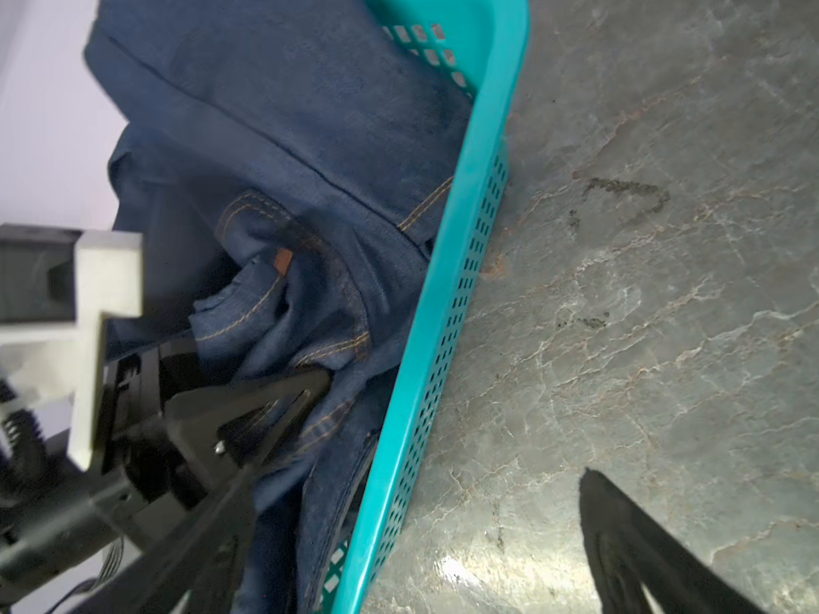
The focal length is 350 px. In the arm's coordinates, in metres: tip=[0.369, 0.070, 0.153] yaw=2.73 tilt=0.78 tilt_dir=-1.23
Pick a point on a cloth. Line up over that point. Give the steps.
Cloth: at (281, 167)
Spot straight below the gripper: (538, 397)
Offset right in the picture ≈ -0.107 m
Offset up in the picture ≈ 0.122 m
Picture right, in the arm's axes = (cos(yaw), sin(yaw)) = (cos(2.73), sin(2.73)) = (-0.916, 0.400)
Picture up, in the arm's axes = (-sin(yaw), cos(yaw)) = (-0.400, -0.916)
Move = offset right × picture right + offset up × picture up = -0.107 × (-0.916, 0.400) + 0.122 × (-0.400, -0.916) = (0.049, -0.155) m
Goal = tip + move = (0.369, 0.070) + (0.049, -0.155) = (0.418, -0.085) m
Distance to move = √(0.049² + (-0.155)²) = 0.163 m
Lined up already (within 0.02 m)? 0.163 ≥ 0.02, so no
